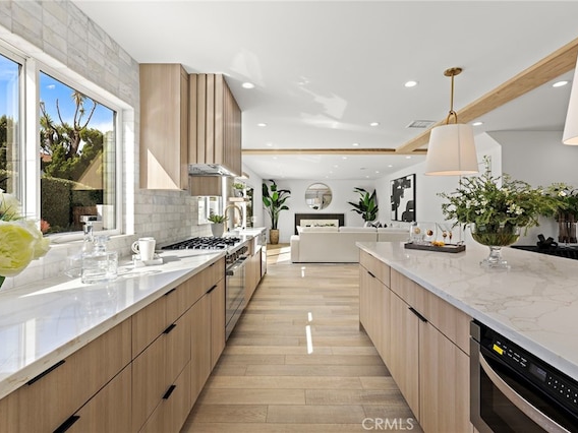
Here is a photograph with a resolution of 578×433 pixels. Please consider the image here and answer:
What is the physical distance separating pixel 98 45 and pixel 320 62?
63.5 inches

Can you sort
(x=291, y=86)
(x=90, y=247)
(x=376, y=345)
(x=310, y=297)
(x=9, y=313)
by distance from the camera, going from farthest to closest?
(x=310, y=297) > (x=291, y=86) > (x=376, y=345) > (x=90, y=247) > (x=9, y=313)

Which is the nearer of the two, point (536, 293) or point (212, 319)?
point (536, 293)

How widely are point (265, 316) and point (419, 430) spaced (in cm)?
207

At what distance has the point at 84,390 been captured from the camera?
92cm

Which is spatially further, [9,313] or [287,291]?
[287,291]

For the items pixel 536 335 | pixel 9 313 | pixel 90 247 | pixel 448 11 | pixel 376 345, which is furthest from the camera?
pixel 376 345

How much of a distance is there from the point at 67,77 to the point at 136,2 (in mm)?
619

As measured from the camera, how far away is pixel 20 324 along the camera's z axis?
0.96 metres

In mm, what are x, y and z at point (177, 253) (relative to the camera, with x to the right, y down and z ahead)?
(-843, 281, 2418)

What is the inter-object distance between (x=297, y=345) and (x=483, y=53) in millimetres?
2866

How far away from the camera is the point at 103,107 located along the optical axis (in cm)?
236

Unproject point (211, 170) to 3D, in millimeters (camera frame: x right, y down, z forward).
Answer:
(-800, -478, 3278)

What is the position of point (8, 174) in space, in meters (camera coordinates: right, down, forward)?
(-1.37, -0.21, 1.57)

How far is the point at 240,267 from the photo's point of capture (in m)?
3.18

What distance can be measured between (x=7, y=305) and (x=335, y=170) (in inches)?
338

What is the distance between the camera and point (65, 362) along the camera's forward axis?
84 cm

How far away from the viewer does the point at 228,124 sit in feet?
10.3

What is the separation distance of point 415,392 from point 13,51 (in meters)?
2.69

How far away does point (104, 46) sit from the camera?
2.17m

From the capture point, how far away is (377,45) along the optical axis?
93.2 inches

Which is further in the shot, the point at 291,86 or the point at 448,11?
the point at 291,86

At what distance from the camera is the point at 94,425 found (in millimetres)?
953
